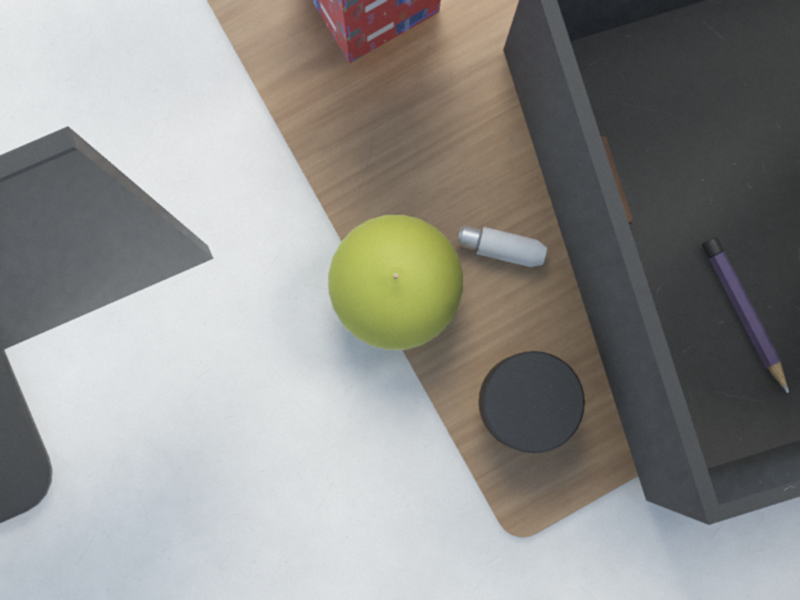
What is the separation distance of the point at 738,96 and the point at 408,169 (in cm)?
21.6

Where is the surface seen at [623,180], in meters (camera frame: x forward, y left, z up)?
(0.868, -0.142, 0.076)

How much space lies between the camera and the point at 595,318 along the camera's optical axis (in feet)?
2.746

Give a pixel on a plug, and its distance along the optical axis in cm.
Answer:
[503,246], 85.0 cm

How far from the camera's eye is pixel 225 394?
33.95 inches

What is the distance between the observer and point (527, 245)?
33.49 inches

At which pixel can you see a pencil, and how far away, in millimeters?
(744, 309), 853 millimeters

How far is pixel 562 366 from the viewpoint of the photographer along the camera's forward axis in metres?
0.817

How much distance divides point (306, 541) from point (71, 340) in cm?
19.5

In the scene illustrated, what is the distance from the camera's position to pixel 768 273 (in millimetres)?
864

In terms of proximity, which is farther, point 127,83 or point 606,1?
point 127,83

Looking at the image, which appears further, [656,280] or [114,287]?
[656,280]

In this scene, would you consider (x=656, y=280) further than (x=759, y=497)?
Yes

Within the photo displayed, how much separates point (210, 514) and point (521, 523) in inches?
7.67

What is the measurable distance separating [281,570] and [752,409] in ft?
1.023

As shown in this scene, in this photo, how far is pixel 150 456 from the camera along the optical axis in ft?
2.819

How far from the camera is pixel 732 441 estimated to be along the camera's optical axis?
857 mm

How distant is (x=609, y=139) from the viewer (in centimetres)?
87.0

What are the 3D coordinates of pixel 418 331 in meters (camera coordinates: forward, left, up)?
(0.802, -0.011, -0.018)
